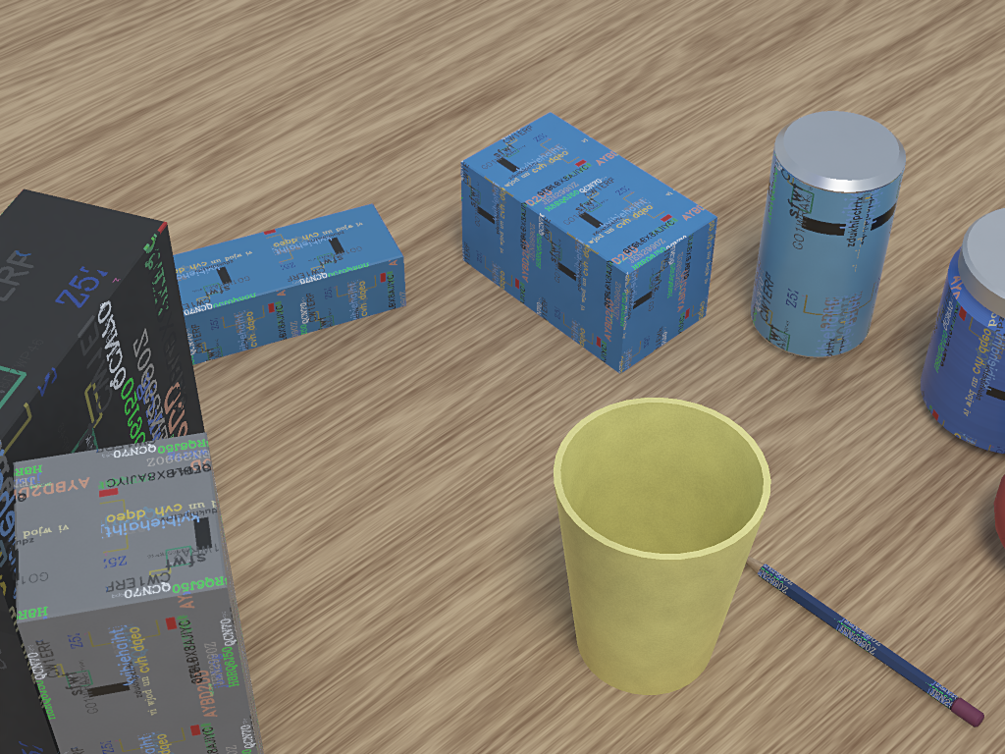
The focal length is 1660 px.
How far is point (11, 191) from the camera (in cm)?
100.7
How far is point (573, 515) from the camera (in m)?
0.677
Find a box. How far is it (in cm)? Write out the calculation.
Location: (587, 240)
Endpoints: (474, 155), (700, 318)
Size in pixels = √((700 − 474)² + (318 − 155)²) = 279 px
Real size ≈ 15.3 cm
Distance from the camera = focal length × real size / size in pixels = 1660 × 15.3 / 279 = 91.0 cm
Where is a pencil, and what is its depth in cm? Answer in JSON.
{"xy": [869, 643], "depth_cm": 76.3}
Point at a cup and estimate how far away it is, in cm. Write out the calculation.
Location: (659, 506)
Endpoints: (650, 397), (690, 681)
Size in pixels = √((690 − 650)² + (681 − 397)²) = 287 px
Real size ≈ 13.2 cm
Distance from the camera = focal length × real size / size in pixels = 1660 × 13.2 / 287 = 76.3 cm
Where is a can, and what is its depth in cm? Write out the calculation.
Location: (825, 233)
Endpoints: (799, 356), (848, 112)
Size in pixels = √((848 − 799)² + (356 − 112)²) = 249 px
Real size ≈ 13.3 cm
Distance from the camera = focal length × real size / size in pixels = 1660 × 13.3 / 249 = 88.7 cm
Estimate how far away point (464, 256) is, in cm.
95.8
